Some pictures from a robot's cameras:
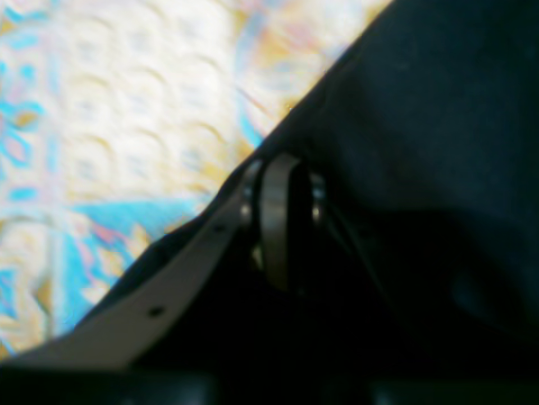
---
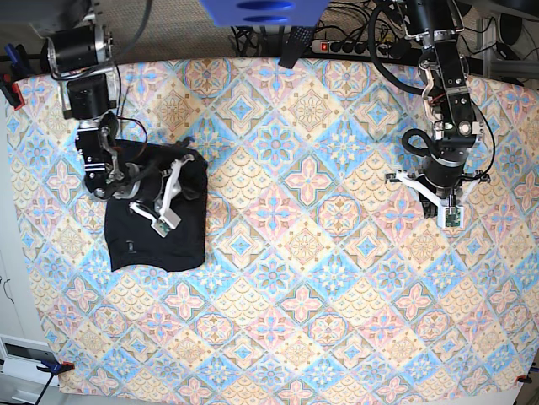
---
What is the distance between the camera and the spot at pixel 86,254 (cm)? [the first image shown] about 13.1 centimeters
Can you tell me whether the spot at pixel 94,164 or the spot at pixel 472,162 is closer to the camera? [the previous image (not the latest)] the spot at pixel 472,162
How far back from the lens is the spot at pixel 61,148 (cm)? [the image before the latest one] about 13.0 centimeters
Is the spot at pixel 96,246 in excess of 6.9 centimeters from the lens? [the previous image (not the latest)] yes
